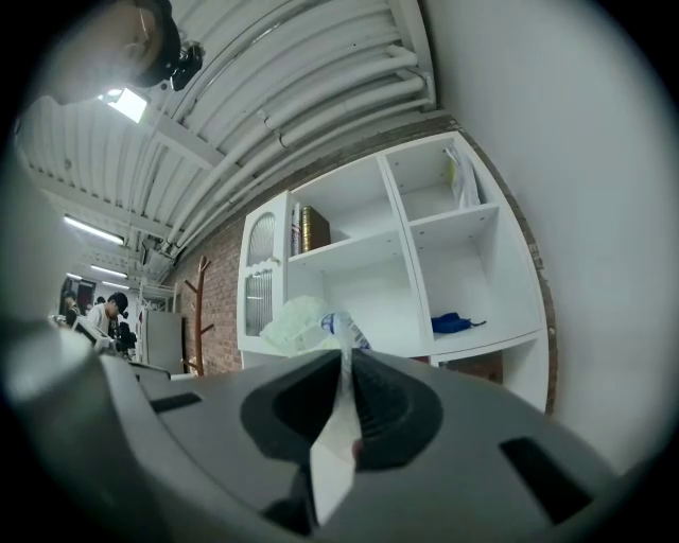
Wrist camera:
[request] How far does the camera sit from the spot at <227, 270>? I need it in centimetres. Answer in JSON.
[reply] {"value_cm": 133.7}
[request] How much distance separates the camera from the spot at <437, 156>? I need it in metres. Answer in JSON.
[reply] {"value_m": 0.478}
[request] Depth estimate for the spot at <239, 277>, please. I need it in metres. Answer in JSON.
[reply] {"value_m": 0.651}
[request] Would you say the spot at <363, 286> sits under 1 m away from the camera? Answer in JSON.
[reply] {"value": true}
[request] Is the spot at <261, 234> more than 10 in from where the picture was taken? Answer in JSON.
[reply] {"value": true}
